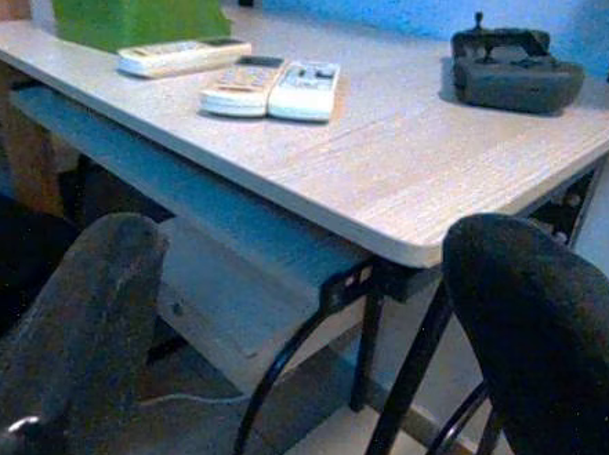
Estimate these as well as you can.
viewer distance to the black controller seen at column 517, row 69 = 0.42 m
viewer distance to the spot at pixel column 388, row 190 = 0.30 m
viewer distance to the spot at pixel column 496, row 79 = 0.42 m
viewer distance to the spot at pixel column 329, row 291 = 0.33 m
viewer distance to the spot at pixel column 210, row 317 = 0.72 m
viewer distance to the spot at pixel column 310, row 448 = 0.87 m
